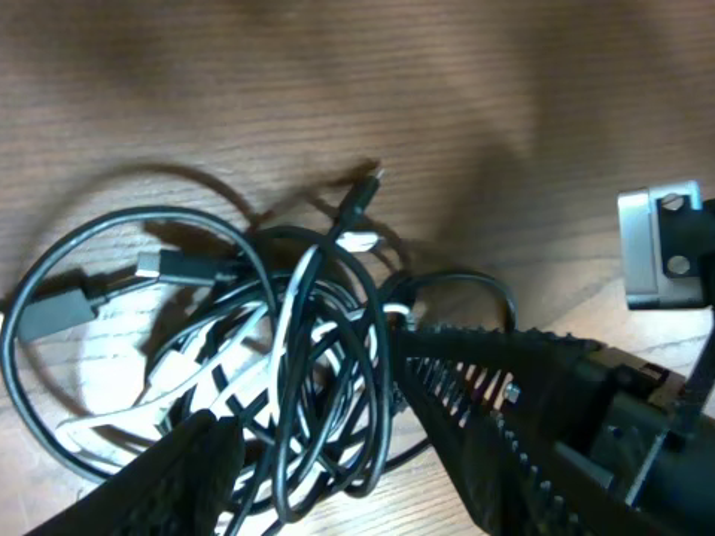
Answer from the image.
The point at 46,145 is how far from the camera? In centimetres, please. Tell me briefly.
Answer: 15.9 cm or so.
At what distance from the camera does the point at 636,99 appear? In centimetres, please. Tell me briefly.
Answer: 23.4 cm, roughly.
Is the point at 347,188 nearer the camera than the point at 478,285, or is it the reverse? Tell me briefly.
Answer: The nearer one is the point at 347,188.
Is the point at 118,185 more distant from the camera than 7.8 cm? Reply YES or NO.
Answer: YES
Order the point at 90,301 and the point at 553,103 by distance to the camera: which is closest? Tell me briefly.
Answer: Going with the point at 90,301.
